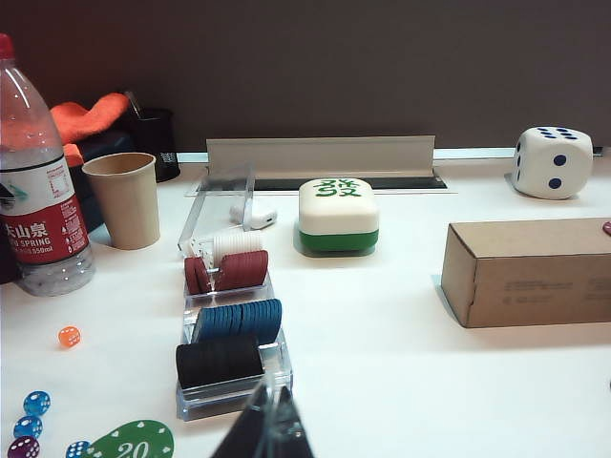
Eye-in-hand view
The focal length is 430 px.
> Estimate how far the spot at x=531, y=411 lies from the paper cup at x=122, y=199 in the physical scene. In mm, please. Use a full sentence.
Measured in 3D, the distance from the paper cup at x=122, y=199 to the spot at x=531, y=411 is 417 mm.
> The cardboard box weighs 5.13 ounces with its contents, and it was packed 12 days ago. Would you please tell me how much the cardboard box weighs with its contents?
5.13 ounces
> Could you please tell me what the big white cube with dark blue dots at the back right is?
It is an oversized die with rounded corners.
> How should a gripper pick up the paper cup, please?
Please grip it gently around the sides and keep it upright, as too much force could crush it.
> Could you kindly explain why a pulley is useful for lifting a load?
A pulley lets you change the direction of your pull, and using several together reduces the force you need.
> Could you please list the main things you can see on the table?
I can see a plastic bottle, a paper cup, a clear case of poker chips, a white and green block, a cardboard box, and several dice.
